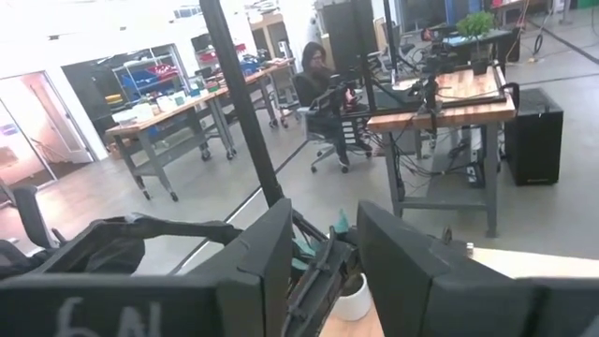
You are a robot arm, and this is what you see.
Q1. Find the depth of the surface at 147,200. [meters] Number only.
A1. 4.15

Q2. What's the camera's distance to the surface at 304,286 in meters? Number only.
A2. 0.36

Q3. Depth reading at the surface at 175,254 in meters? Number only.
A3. 2.83

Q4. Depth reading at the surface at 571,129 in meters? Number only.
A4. 2.87

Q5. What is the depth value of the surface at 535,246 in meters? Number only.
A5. 1.80

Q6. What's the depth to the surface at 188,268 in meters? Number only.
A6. 2.58

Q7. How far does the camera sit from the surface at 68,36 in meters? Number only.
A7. 4.59

